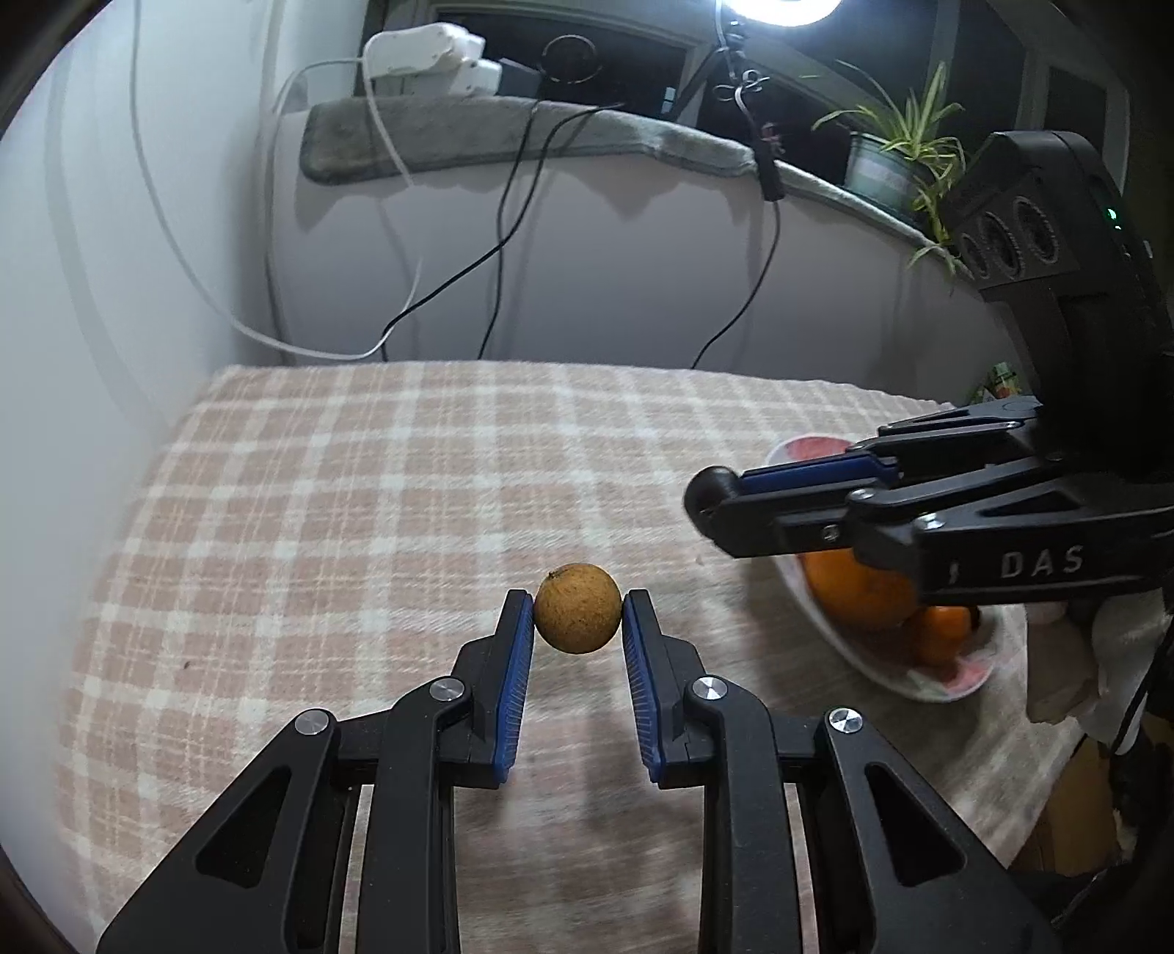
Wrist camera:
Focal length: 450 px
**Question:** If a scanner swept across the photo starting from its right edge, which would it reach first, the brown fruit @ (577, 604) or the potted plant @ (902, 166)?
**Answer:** The potted plant

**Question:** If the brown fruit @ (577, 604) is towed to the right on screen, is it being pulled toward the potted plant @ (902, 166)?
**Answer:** Yes

